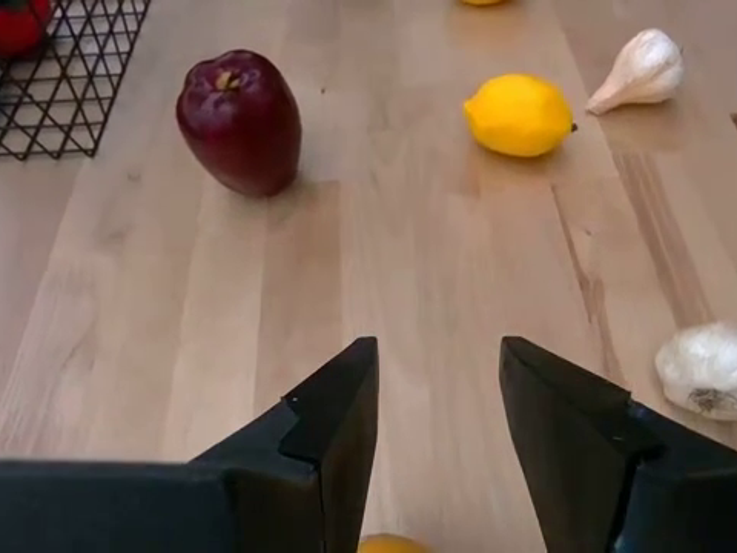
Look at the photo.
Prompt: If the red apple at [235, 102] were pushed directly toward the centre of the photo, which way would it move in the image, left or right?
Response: right

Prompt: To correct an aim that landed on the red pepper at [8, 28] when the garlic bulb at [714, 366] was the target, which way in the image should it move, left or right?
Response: right

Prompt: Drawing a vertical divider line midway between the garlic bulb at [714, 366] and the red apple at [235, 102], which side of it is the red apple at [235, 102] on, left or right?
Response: left

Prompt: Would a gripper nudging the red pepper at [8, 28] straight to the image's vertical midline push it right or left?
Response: right

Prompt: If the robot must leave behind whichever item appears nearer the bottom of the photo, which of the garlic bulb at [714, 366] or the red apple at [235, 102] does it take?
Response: the red apple

